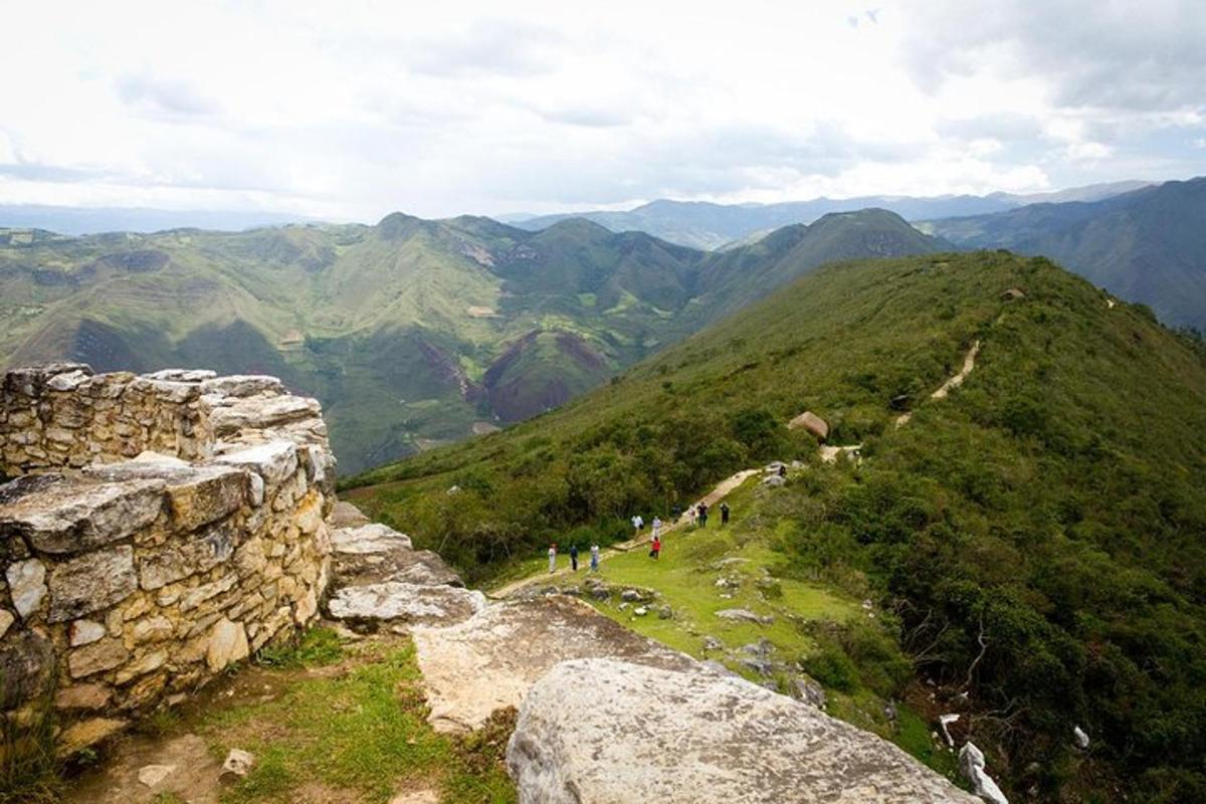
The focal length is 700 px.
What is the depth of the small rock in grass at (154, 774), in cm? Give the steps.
Edge pixels: (138, 771), (173, 771)
Real size ≈ 35.5 cm
Size in pixels = 173 - 138 = 35 px
Distance from the camera = focal length * real size / size in pixels = 700 * 35.5 / 35 = 710.0 cm
